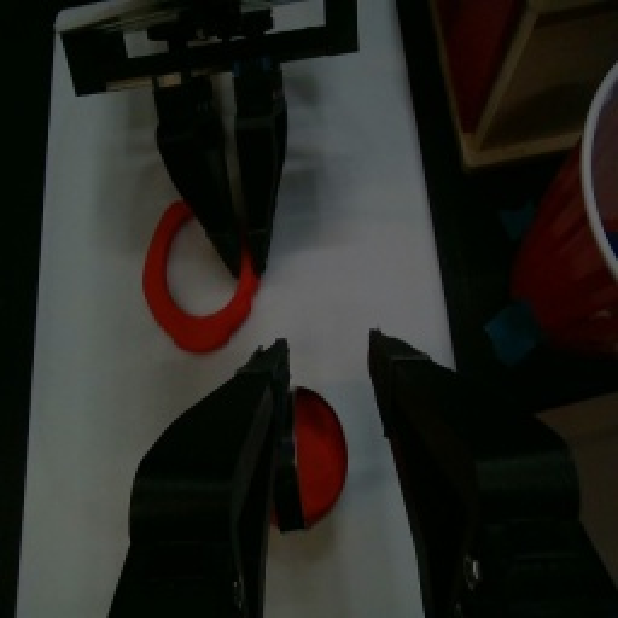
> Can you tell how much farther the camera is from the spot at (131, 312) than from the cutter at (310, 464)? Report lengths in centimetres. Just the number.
6.0
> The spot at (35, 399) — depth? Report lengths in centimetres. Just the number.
23.4
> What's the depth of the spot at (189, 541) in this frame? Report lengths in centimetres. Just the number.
7.0
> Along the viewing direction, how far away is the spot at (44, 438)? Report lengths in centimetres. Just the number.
22.8
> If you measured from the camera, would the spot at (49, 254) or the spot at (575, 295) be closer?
spot at (575, 295)
